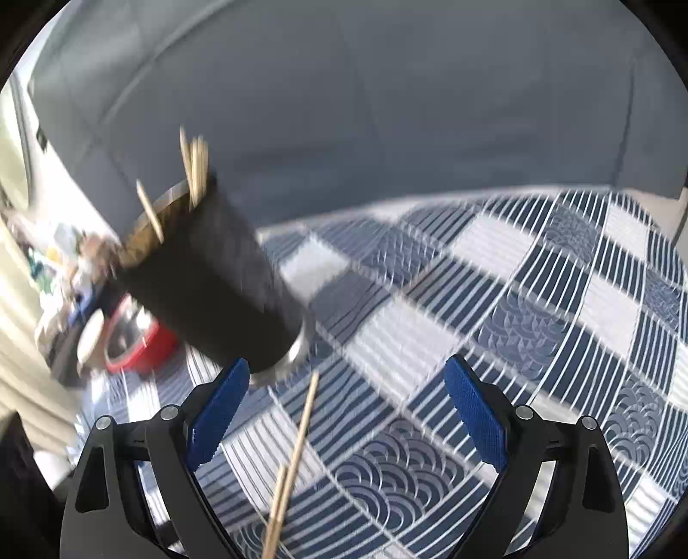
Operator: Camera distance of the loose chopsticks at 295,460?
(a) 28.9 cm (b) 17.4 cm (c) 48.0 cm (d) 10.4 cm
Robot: b
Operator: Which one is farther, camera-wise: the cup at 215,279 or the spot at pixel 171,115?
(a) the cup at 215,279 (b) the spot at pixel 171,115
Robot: b
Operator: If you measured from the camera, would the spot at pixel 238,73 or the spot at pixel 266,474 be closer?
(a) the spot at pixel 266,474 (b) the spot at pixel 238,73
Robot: a
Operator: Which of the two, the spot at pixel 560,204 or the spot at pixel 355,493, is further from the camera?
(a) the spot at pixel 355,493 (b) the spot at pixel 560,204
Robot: b
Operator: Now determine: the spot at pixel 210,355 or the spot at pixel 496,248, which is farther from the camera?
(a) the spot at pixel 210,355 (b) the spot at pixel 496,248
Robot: b
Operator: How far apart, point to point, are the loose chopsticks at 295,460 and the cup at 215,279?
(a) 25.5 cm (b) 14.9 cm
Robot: b
